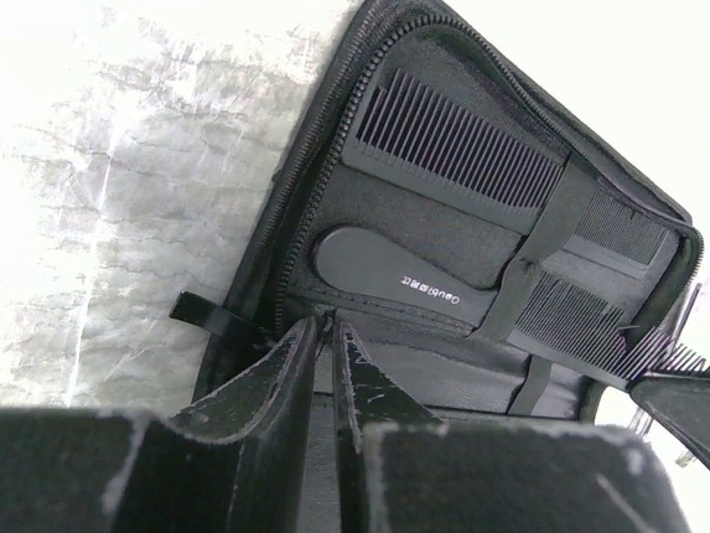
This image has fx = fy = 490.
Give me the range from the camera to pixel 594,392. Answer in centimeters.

Pixel 594,392 sits about 25.2 centimeters away.

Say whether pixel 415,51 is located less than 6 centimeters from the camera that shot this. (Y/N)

N

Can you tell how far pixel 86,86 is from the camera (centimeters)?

I'd say 10.4 centimeters.

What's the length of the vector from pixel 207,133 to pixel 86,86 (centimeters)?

roughly 2.8 centimeters

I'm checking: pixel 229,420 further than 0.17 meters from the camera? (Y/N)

N

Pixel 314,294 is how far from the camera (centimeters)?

About 14.3 centimeters.

